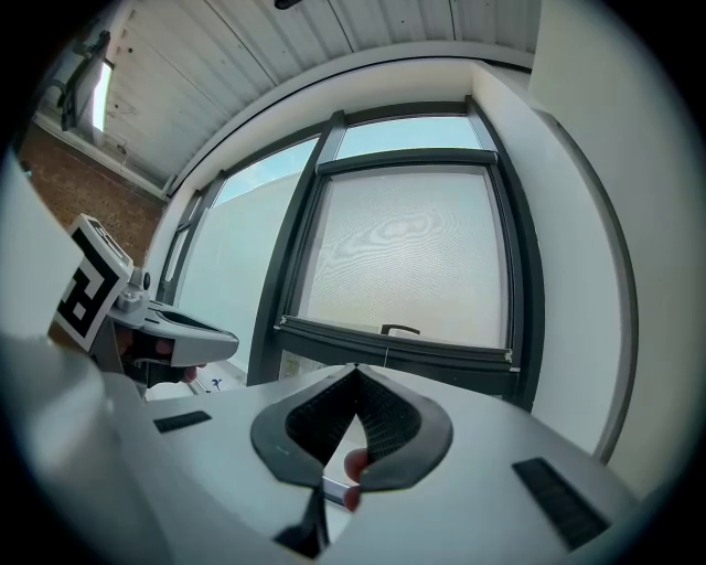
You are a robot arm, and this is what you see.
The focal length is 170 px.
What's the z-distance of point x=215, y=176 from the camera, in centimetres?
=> 140.5cm
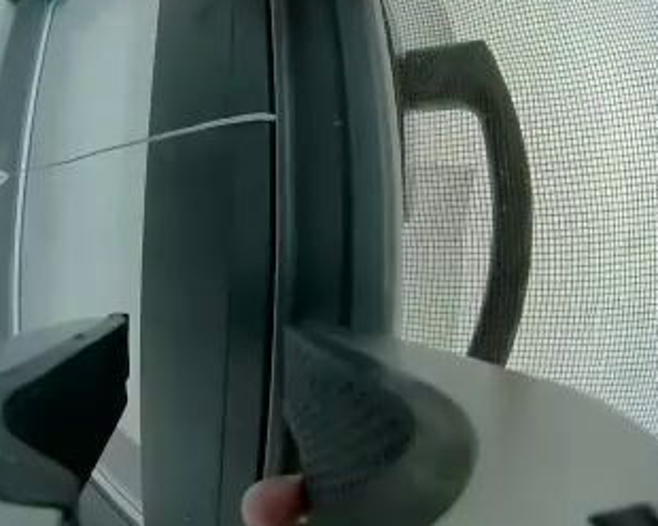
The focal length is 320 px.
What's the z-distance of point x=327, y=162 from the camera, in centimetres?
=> 11.4cm
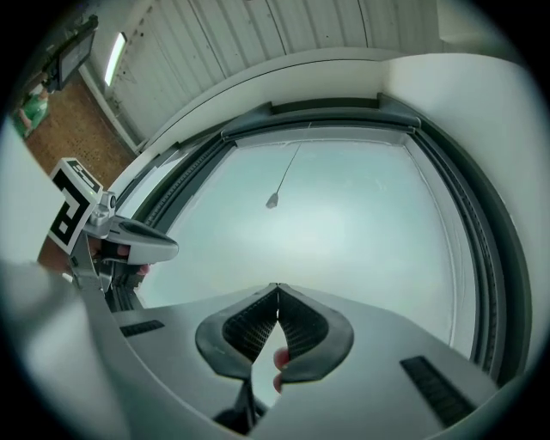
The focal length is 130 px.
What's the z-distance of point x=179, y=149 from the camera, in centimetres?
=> 151.7cm
